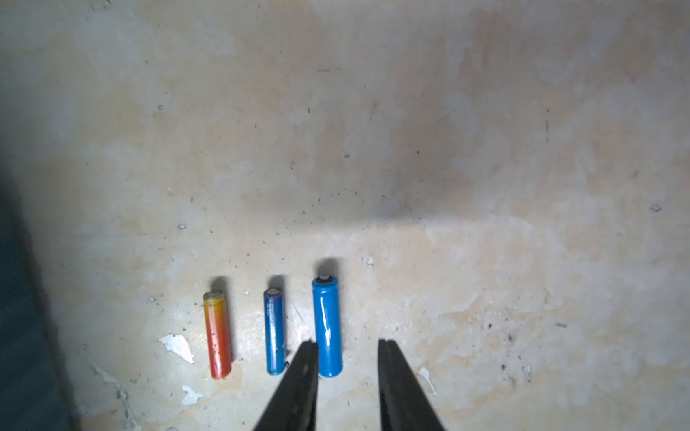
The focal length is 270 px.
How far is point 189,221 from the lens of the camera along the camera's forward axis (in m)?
0.14

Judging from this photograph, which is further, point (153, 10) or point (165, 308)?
point (165, 308)

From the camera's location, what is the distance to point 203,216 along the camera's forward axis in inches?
5.46

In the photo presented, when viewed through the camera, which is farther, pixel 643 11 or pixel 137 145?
pixel 643 11

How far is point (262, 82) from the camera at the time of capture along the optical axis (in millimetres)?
132

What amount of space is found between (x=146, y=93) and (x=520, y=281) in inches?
8.79

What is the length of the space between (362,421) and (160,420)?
116 mm

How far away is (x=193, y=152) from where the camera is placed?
133 millimetres

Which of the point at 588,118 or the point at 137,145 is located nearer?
the point at 137,145

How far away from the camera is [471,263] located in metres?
0.16

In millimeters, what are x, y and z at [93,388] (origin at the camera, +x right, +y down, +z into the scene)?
(-136, 87, 146)

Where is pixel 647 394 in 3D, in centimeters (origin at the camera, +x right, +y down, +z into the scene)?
(20.1, 11.1, 19.4)

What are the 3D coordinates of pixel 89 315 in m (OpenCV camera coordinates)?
(-0.134, 0.049, 0.140)

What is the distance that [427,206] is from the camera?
153 mm

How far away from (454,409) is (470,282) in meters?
0.08

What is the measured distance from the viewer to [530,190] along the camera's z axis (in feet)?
0.52

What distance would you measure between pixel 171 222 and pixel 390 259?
118mm

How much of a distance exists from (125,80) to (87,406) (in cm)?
16.2

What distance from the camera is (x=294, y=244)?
147mm

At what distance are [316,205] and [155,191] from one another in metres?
0.08

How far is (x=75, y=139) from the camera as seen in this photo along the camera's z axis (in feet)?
0.41
